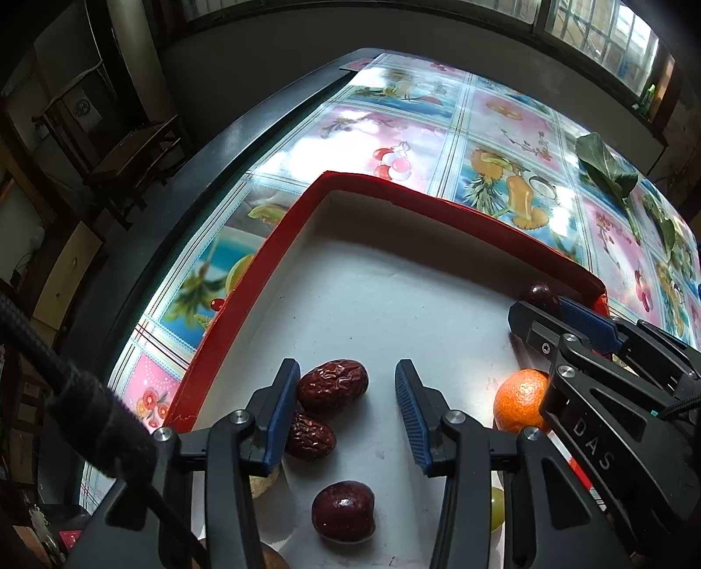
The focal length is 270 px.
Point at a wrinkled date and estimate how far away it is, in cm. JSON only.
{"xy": [337, 382], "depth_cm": 11.0}
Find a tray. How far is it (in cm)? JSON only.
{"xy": [373, 271], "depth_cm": 15.0}
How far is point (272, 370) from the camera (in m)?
0.13
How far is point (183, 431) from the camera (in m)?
0.10
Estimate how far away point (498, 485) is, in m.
0.10
